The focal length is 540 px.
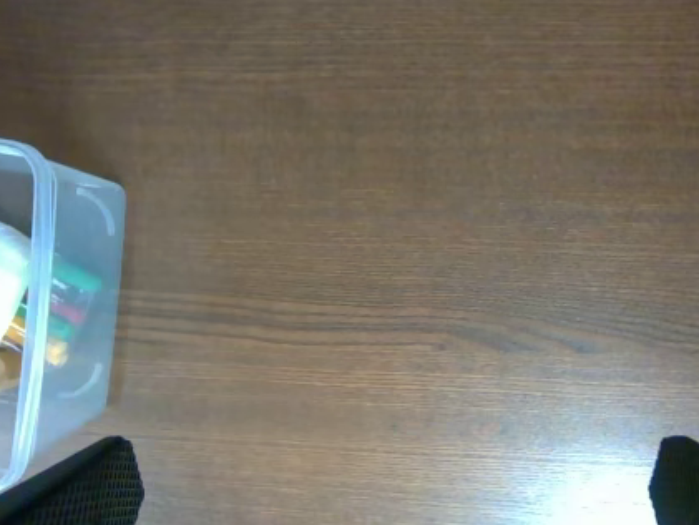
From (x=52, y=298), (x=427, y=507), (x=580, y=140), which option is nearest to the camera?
(x=52, y=298)

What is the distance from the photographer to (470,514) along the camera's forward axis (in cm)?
36.0

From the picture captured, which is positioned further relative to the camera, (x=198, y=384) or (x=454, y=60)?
(x=198, y=384)

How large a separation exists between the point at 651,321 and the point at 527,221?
0.345ft

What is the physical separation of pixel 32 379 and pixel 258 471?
0.518ft

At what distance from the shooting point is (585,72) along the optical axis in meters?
0.339

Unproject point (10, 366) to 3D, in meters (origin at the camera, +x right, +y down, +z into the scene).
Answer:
(-0.237, 0.073, 0.394)

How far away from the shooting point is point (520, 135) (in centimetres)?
34.6

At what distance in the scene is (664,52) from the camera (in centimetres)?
33.2

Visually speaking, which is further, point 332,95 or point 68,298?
point 332,95

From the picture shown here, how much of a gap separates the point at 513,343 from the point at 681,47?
0.220 meters

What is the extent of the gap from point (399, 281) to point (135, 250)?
0.603 ft

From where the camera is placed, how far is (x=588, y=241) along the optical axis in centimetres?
34.3

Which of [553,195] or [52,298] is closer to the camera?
[52,298]

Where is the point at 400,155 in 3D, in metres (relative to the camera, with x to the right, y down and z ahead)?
(0.035, -0.071, 0.357)

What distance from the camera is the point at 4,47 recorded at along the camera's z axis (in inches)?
15.35

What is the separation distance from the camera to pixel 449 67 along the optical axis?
351mm

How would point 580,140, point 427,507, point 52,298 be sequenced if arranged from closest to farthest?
point 52,298 < point 580,140 < point 427,507

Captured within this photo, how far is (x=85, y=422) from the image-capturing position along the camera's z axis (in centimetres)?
38.3

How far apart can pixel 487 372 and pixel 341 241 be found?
0.132 metres

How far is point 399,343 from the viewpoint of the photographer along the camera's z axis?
362mm

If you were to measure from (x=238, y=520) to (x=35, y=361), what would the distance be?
180 mm

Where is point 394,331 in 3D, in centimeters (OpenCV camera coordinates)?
(3.1, 4.6, 36.2)
